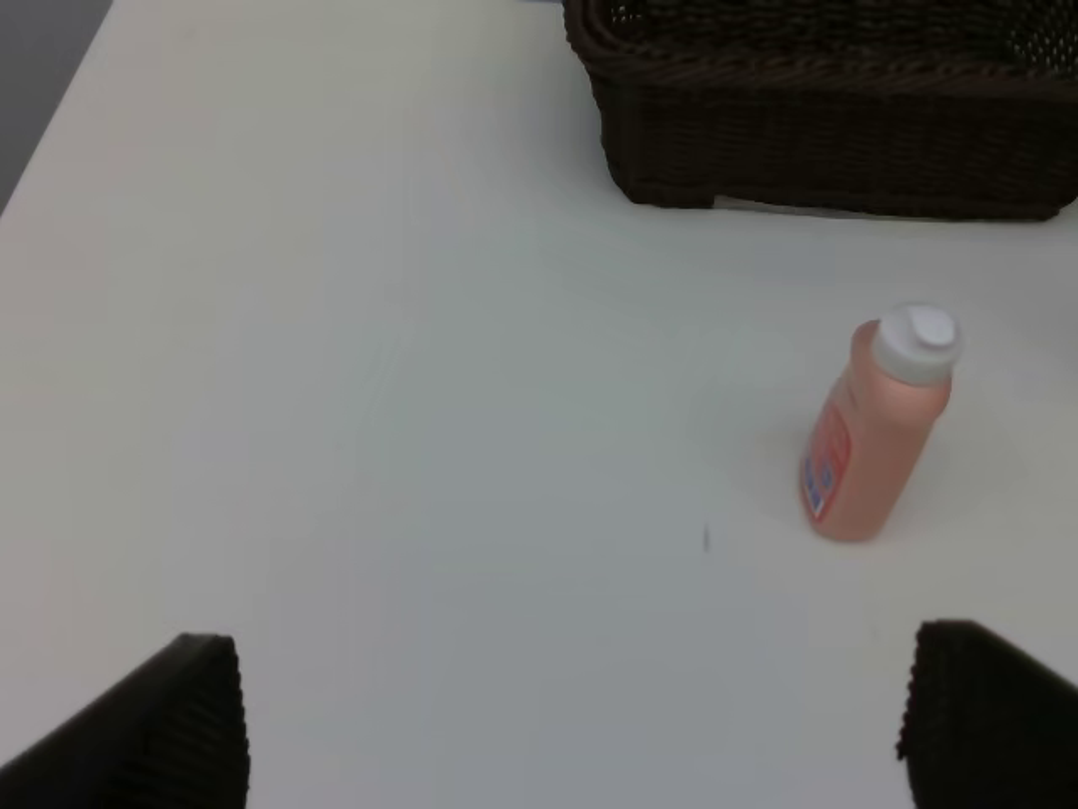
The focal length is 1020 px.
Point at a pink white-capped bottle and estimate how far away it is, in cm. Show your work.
Location: (876, 428)
Edge pixels: (827, 399), (926, 442)
Size in pixels = √((926 - 827)² + (442 - 399)²) = 108 px
Physical size ≈ 3.8 cm
Depth = focal length · physical size / size in pixels = 1020 · 3.8 / 108 = 35.9 cm
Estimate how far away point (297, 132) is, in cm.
56.4
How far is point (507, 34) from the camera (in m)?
0.63
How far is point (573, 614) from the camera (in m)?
0.39
